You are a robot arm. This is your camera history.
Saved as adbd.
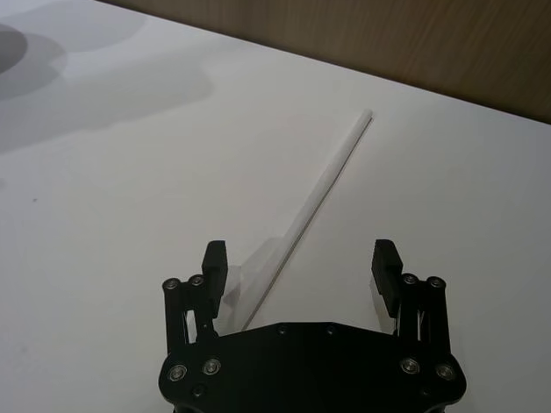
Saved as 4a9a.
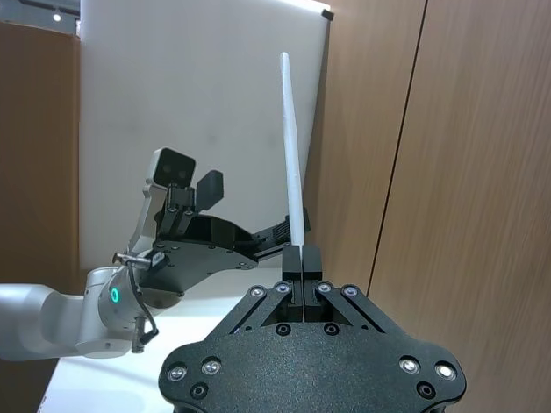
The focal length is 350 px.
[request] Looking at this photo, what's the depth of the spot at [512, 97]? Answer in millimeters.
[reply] 380
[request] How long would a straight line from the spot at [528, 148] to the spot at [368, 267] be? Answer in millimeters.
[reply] 338
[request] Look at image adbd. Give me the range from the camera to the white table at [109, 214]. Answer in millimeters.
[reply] 211
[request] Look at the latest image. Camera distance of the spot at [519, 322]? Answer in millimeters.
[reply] 367
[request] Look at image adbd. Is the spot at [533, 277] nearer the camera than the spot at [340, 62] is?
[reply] Yes.
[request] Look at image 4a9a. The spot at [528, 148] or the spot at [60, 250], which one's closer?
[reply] spot at [528, 148]
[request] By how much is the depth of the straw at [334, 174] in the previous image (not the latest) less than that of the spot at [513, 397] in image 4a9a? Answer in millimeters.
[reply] 122
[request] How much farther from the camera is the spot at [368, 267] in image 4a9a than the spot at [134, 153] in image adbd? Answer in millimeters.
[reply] 396
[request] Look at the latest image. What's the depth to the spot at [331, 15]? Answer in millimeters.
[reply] 797
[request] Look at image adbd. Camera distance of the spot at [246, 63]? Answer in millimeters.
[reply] 309
